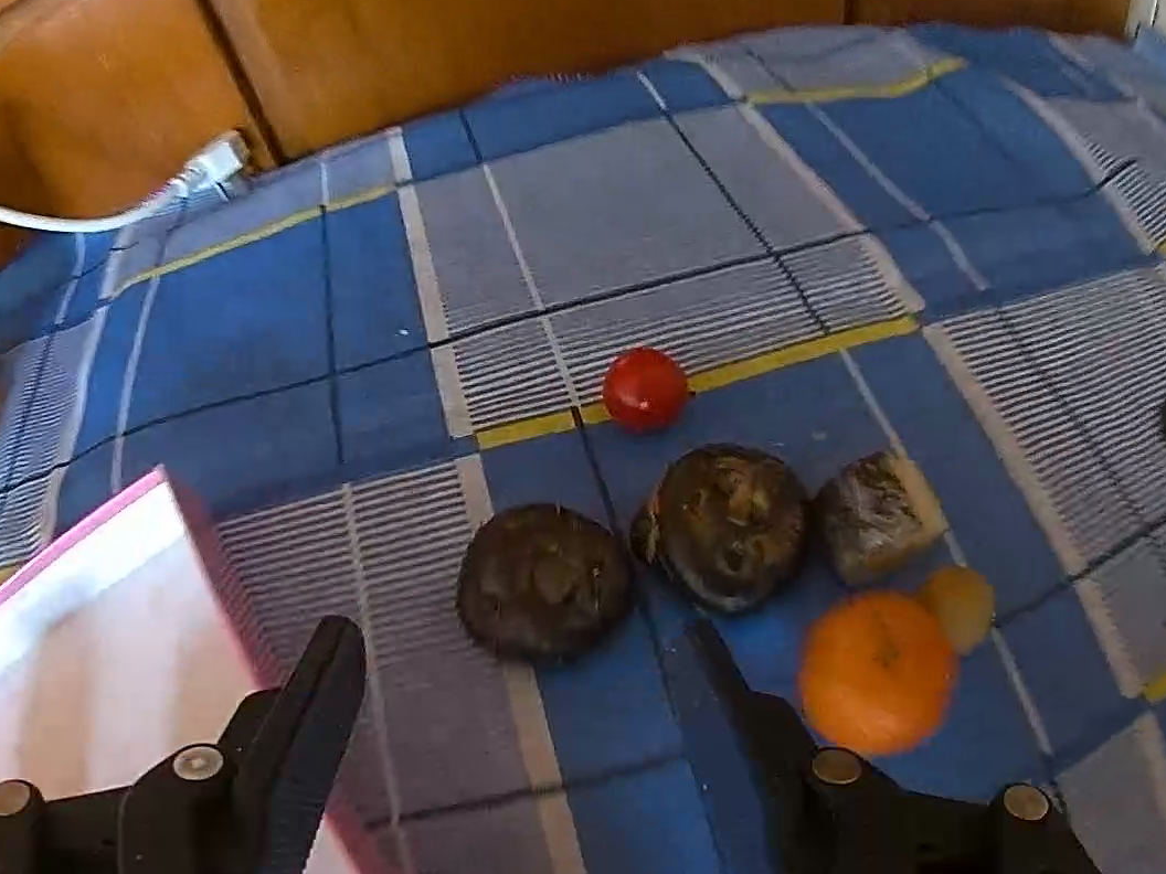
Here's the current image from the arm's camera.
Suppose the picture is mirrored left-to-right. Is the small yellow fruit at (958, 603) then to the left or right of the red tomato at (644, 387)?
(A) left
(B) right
(A)
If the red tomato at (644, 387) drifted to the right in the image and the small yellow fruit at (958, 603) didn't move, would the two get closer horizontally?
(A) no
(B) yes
(B)
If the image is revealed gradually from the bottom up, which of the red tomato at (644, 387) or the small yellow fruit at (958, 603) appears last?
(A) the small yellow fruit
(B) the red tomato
(B)
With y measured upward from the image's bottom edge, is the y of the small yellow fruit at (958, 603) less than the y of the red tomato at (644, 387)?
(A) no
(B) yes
(B)
